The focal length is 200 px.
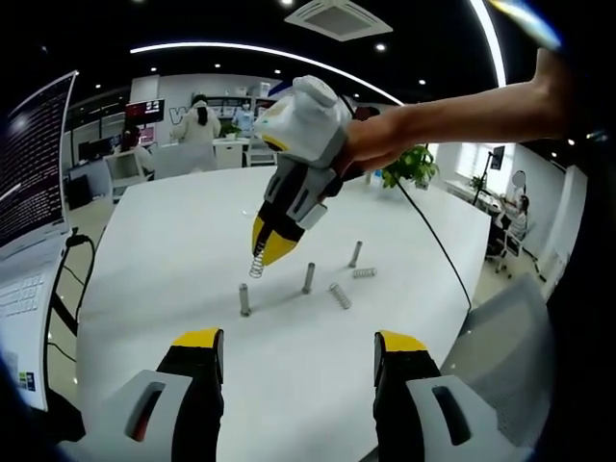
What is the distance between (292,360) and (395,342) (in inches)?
7.31

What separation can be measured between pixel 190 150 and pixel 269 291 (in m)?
1.210

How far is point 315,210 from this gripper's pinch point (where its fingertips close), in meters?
0.124

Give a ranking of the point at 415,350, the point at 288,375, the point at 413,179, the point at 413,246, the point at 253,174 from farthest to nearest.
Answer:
the point at 253,174
the point at 413,179
the point at 413,246
the point at 288,375
the point at 415,350

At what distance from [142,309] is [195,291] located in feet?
0.343

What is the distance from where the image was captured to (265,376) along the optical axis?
205 millimetres

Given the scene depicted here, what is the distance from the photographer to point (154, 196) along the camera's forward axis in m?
0.639

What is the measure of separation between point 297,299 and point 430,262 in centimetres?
38.6

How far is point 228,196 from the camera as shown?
68.7cm

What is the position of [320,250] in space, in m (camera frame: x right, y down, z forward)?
(0.041, 0.024, 0.460)

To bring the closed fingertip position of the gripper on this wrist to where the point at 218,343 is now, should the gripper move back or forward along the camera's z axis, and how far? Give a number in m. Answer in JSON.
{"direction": "back", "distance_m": 0.031}

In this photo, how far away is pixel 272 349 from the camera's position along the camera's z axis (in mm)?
241

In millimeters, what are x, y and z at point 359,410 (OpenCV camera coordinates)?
(67, 203, 172)

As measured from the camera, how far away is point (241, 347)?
0.235m

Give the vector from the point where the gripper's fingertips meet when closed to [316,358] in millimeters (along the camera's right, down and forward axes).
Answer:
(14, 98, 121)

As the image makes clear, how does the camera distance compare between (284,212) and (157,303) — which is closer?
(284,212)

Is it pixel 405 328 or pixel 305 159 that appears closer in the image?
pixel 305 159

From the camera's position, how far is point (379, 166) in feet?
0.740

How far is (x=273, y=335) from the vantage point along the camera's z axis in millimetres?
262

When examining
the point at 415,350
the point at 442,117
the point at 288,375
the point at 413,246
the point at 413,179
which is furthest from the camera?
the point at 413,179

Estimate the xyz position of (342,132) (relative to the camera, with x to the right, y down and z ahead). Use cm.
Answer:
(3.8, -10.4, 17.5)

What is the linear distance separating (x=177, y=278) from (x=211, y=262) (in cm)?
7.9

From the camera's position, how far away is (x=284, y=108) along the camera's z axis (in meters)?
0.152

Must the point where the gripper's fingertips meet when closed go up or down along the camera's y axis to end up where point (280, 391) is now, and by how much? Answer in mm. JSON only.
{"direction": "down", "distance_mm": 119}

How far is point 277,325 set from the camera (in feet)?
0.909

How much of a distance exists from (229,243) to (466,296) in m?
0.577

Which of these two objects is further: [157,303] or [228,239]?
[228,239]
